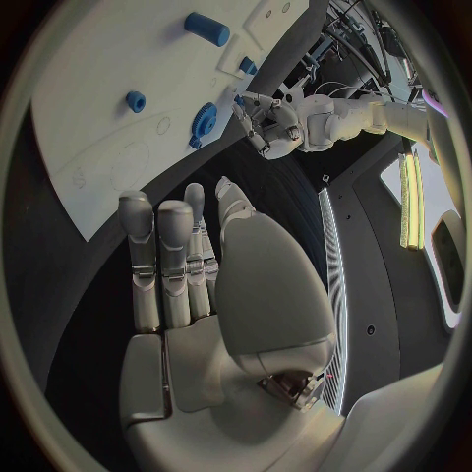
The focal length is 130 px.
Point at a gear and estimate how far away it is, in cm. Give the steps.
Position in the image: (205, 120)
Edge pixels: (191, 147), (212, 105)
Span in pixels = √((212 - 191)² + (147 - 105)²) = 47 px
Physical span ≈ 7.7 cm
Depth = focal length × physical span / span in pixels = 130 × 7.7 / 47 = 21.3 cm
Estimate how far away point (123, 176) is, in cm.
13.4
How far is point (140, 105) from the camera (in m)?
0.072
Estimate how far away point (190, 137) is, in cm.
22.4
